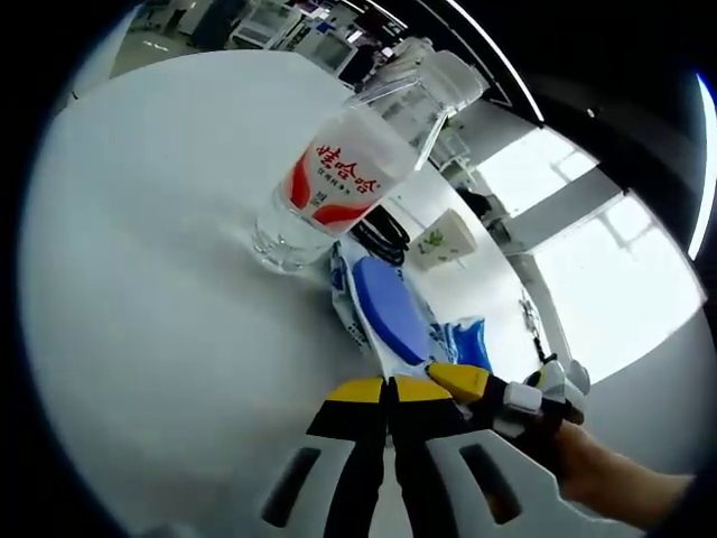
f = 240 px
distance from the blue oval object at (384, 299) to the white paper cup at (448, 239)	179 millimetres
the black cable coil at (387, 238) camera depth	284 millimetres
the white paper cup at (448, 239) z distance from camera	310 millimetres
